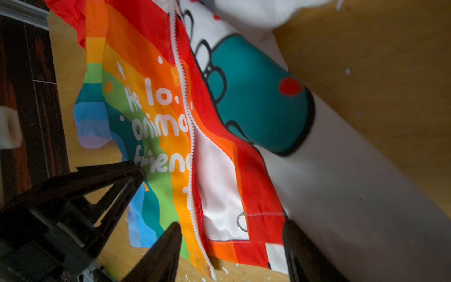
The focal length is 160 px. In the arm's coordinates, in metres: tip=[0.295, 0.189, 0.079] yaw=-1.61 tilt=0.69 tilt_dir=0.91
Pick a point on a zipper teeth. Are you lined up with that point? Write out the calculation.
Zipper teeth: at (173, 18)
Going straight down, the gripper lands at: (268, 188)
Offset right in the image ≈ -0.094 m
Offset up in the image ≈ 0.162 m
Image right, in the arm's axes = (cos(yaw), sin(yaw)) = (cos(-1.61), sin(-1.61)) = (-0.039, -0.999)
Image up, in the arm's axes = (-sin(yaw), cos(yaw)) = (0.999, -0.039)
Move = offset right × image right + offset up × image up = -0.094 × (-0.039, -0.999) + 0.162 × (0.999, -0.039) = (0.166, 0.088) m
Target = tip + move = (0.295, 0.189) + (0.166, 0.088) = (0.461, 0.277) m
Length of the move = √(0.166² + 0.088²) = 0.188 m
Lined up (within 0.02 m)? 0.188 ≥ 0.02, so no
